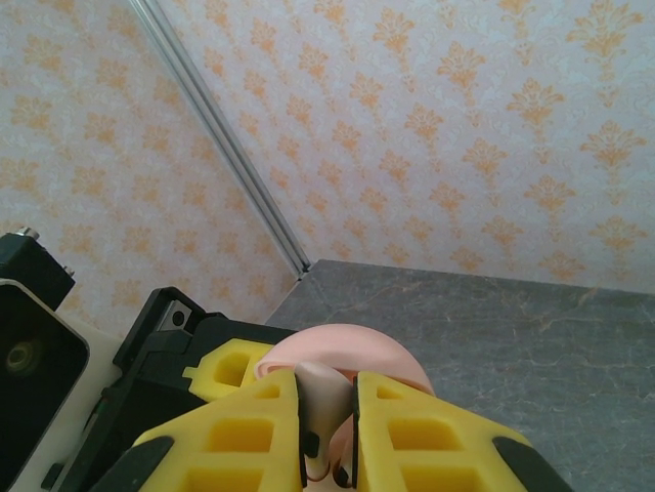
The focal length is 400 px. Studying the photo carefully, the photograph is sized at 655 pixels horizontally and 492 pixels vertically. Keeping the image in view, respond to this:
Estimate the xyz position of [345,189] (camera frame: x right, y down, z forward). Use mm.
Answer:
(25, -98, 736)

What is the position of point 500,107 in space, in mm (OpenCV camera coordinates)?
(204, -163, 478)

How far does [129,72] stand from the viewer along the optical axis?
692mm

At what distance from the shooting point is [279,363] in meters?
0.102

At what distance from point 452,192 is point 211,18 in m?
0.480

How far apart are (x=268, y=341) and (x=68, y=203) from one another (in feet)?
2.140

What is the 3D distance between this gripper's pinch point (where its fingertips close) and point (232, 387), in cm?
4.1

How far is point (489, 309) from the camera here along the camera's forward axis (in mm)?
614

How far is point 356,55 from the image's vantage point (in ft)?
1.786

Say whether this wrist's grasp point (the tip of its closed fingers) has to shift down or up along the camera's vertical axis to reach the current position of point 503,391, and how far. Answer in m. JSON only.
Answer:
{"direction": "down", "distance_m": 0.152}

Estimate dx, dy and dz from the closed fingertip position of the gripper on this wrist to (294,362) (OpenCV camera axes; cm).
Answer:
(-1.0, -0.5, 0.7)

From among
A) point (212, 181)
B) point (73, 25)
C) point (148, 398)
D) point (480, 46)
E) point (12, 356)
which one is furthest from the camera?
point (212, 181)

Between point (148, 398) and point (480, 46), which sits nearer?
point (148, 398)

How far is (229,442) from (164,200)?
74.6 cm

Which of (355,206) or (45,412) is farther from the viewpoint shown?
(355,206)

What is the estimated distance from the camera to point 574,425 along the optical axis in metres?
0.436

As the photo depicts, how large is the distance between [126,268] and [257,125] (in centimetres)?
35.2

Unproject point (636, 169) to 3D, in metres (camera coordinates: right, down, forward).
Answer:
(0.337, -0.081, 0.439)

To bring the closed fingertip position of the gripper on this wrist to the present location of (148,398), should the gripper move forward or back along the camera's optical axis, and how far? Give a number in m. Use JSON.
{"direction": "forward", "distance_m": 0.038}

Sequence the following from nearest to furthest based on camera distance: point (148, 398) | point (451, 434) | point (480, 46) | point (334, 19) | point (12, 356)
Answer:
1. point (451, 434)
2. point (12, 356)
3. point (148, 398)
4. point (480, 46)
5. point (334, 19)

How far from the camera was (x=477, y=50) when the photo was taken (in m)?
0.452

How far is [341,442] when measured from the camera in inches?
3.80

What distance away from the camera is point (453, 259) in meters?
0.692

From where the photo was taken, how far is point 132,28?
2.265 feet

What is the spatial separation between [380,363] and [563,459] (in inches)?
17.32

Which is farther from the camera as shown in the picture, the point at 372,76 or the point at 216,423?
the point at 372,76

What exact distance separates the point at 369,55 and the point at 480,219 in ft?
0.938
